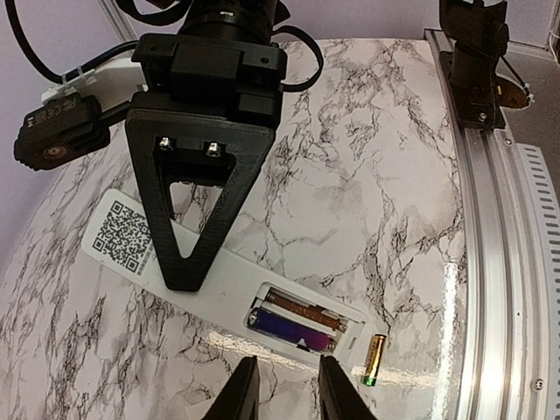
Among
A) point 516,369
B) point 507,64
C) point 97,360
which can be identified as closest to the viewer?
point 516,369

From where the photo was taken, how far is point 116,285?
309 mm

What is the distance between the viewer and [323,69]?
0.448 m

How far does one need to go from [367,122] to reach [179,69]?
1.004 ft

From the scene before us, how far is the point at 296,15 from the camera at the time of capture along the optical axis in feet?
1.677

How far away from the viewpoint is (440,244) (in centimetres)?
25.2

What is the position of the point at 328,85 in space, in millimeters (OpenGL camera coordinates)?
(66, 201, -421)

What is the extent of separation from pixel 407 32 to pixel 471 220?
45.1cm

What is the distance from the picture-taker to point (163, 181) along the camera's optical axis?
128 millimetres

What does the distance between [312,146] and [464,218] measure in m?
0.194

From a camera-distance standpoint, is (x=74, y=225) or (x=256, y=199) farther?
(x=74, y=225)

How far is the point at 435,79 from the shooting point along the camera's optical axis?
382mm

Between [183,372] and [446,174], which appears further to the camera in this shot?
[446,174]

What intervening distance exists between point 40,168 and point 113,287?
8.81 inches

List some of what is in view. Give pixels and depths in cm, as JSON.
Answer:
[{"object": "golden battery", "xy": [375, 360], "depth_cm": 20.6}, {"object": "dark bluish battery", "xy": [293, 330], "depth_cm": 13.7}, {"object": "QR sticker", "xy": [122, 234], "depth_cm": 12.2}, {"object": "white remote control", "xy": [219, 284], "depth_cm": 13.0}, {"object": "aluminium rail", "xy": [490, 262], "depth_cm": 22.9}]

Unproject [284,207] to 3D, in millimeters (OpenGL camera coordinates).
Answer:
(-1, 9, -314)

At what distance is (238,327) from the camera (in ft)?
0.428

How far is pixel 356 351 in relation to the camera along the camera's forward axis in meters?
0.221
